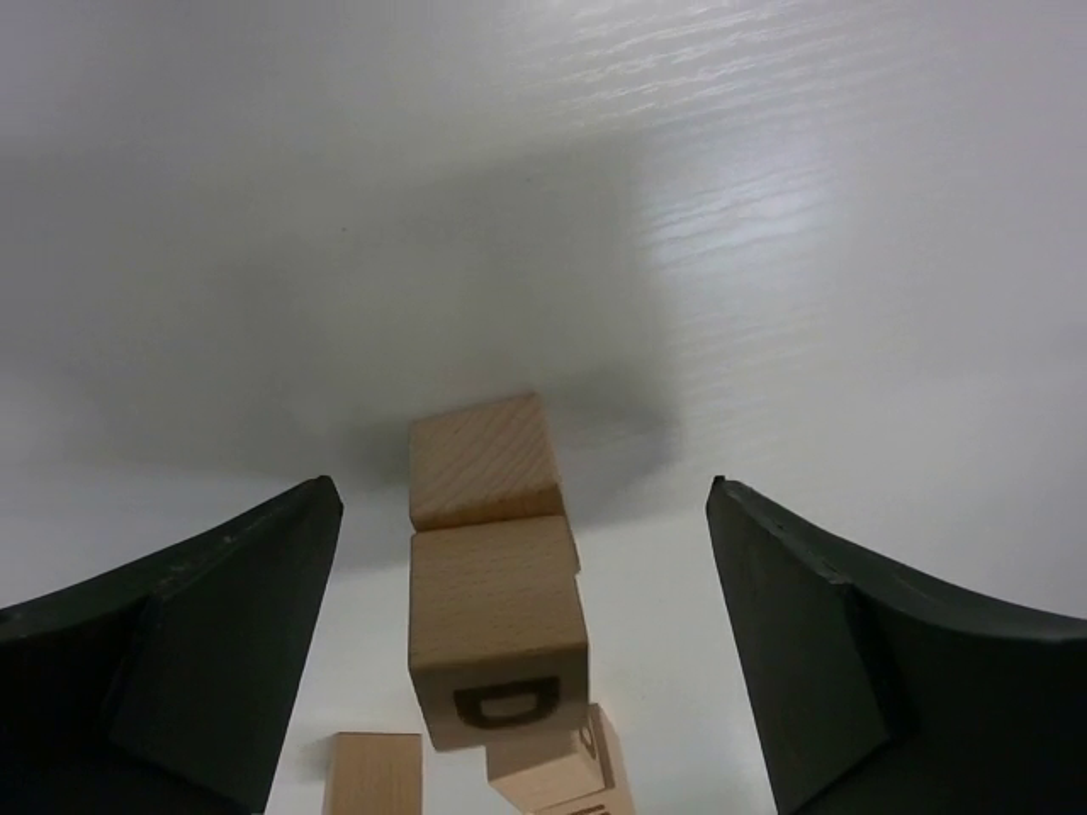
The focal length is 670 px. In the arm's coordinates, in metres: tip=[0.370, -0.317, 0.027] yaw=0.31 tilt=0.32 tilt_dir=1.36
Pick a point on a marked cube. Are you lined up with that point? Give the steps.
Marked cube: pixel (496, 620)
Going straight down, the gripper lands at: (519, 491)
Gap right in the picture: about -0.009 m
Gap up in the picture: about 0.006 m (measured in the arm's xy plane; from this camera angle, the point appears below the landing spot)
Picture right, in the arm's axes = (cos(yaw), sin(yaw)) = (cos(0.31), sin(0.31)) = (0.952, 0.305)
Picture up, in the arm's axes = (-sin(yaw), cos(yaw)) = (-0.305, 0.952)
Move = gap right * picture right + gap up * picture up = -0.009 * (0.952, 0.305) + 0.006 * (-0.305, 0.952) = (-0.010, 0.003) m
New position = tip + move = (0.370, -0.317) + (-0.010, 0.003) = (0.360, -0.314) m
Length of the move = sqrt((-0.010)^2 + 0.003^2) = 0.010 m
Lined up (within 0.02 m)? 0.010 < 0.02, so yes
